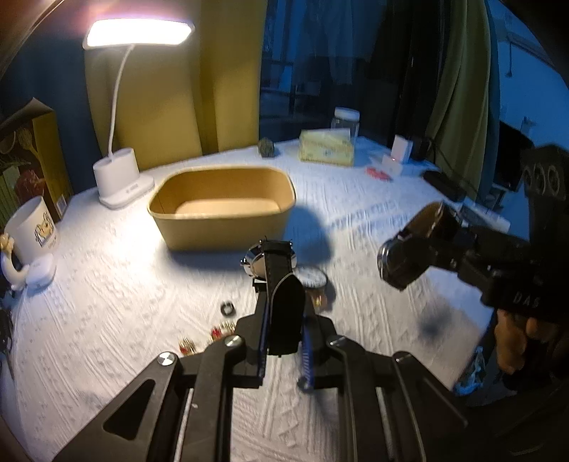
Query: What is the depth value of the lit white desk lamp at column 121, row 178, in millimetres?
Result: 307 mm
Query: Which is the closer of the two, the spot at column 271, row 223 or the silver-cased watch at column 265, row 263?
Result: the silver-cased watch at column 265, row 263
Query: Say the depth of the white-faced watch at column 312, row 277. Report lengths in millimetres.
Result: 211 mm
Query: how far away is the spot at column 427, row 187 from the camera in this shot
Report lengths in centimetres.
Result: 42.5 cm
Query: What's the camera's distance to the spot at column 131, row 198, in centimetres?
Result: 30.4 cm
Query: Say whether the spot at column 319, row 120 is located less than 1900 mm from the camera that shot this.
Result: yes
